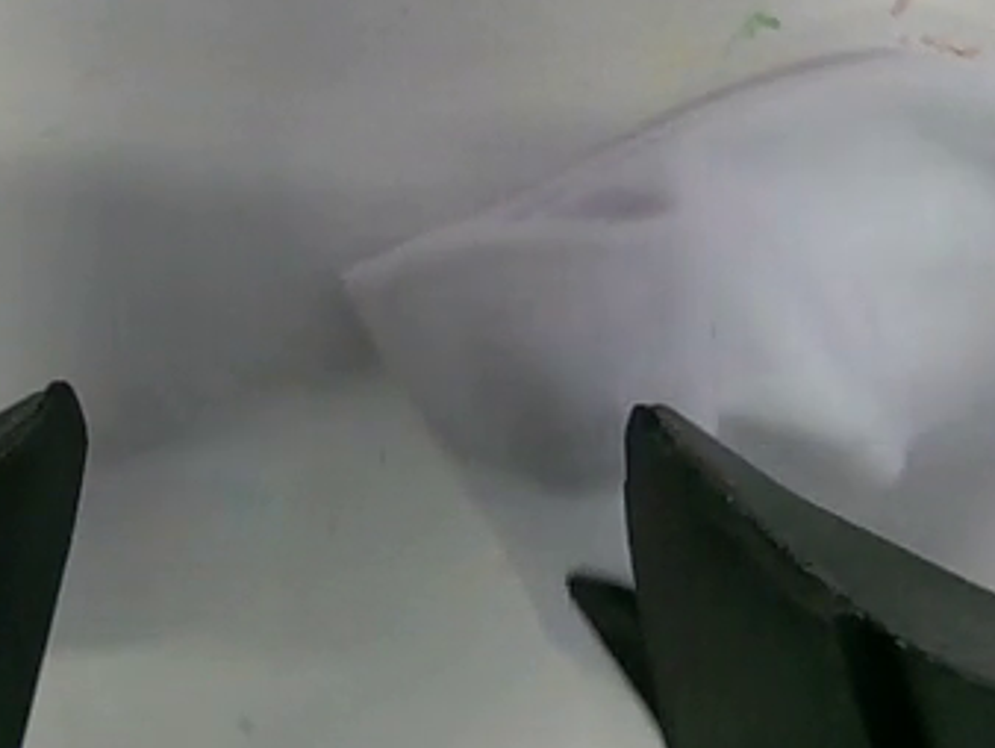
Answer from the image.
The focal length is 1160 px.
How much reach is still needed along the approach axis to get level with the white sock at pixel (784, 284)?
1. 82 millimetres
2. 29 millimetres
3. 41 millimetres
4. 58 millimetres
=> 4
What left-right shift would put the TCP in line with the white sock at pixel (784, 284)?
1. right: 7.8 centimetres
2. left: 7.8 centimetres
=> 1
